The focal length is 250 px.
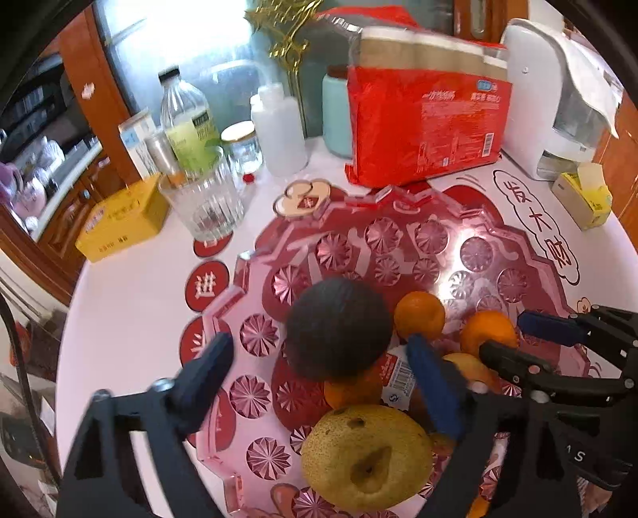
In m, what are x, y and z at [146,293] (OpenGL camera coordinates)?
(-0.207, -0.029, -0.244)

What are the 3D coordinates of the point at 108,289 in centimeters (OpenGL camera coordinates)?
(-30.1, -2.8, -25.6)

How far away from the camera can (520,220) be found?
0.795 feet

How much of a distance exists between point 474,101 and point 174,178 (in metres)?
0.44

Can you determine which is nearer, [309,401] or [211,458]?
[211,458]

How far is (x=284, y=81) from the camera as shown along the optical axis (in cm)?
32.3

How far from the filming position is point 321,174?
1.044 ft

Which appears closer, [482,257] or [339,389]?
[339,389]

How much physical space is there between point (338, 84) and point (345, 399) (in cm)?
32.8

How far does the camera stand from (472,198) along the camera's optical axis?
27.0 centimetres

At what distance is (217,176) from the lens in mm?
226

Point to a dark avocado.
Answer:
(337, 329)

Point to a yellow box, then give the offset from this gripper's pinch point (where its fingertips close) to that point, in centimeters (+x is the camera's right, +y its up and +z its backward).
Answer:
[124,219], offset (-27.1, 10.6, -13.0)

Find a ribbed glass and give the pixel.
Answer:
[203,199]

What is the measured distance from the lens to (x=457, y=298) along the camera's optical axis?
0.616ft

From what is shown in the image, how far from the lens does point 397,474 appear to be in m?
0.08

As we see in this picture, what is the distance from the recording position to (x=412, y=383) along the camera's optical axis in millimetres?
164

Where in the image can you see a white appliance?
(558,92)

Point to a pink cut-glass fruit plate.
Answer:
[459, 247]

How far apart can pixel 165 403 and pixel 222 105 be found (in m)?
0.42

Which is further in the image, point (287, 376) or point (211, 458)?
point (287, 376)

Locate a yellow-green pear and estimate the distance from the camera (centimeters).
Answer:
(365,456), 9.1 centimeters

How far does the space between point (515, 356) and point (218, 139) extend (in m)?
0.40
